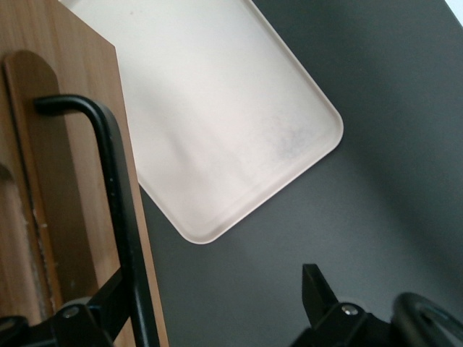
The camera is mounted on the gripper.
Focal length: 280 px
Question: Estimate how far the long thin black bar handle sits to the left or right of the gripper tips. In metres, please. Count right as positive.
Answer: -0.074

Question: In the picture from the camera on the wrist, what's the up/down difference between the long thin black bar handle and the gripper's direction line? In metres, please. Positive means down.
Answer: -0.088

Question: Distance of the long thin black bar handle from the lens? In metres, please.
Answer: 0.129

